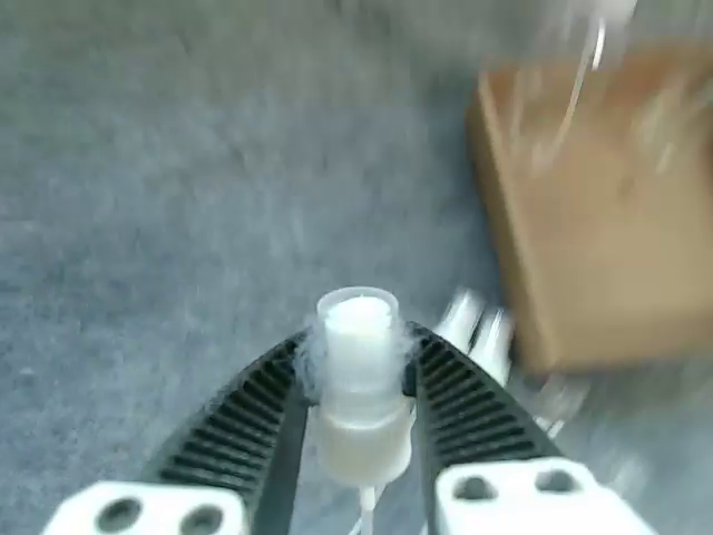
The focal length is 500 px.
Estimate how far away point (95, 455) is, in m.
0.263
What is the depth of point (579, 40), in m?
0.316
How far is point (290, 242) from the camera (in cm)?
29.0
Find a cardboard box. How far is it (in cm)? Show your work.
Location: (603, 231)
Edges: (589, 75), (625, 362)
Apparent size = √((625 - 589)² + (362 - 75)²) = 289 px
Physical size ≈ 15.4 cm
Distance = focal length × physical size / apparent size = 500 × 15.4 / 289 = 26.6 cm
